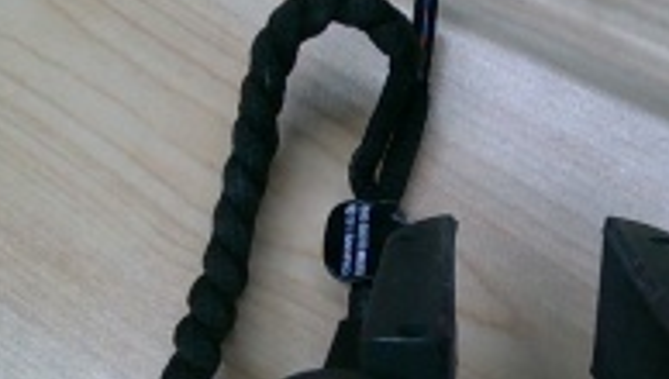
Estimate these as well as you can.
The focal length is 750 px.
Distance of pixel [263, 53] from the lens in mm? Approximately 131 millimeters.
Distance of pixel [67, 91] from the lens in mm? Approximately 156 millimeters.
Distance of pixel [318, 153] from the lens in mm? Approximately 140 millimeters.
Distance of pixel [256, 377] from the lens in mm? Approximately 129 millimeters.
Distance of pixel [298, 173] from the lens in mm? Approximately 139 millimeters.
